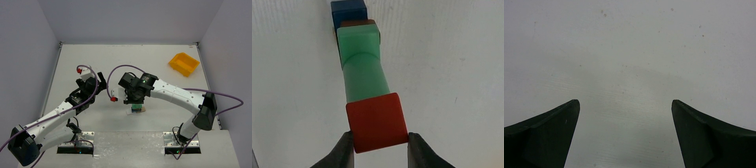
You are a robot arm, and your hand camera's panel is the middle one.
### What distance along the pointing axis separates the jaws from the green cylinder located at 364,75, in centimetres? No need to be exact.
4

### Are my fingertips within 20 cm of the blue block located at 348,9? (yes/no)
Yes.

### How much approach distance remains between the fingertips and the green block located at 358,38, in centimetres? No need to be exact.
7

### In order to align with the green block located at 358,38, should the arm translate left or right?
left

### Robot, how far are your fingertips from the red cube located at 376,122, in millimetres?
11

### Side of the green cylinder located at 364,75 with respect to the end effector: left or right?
left

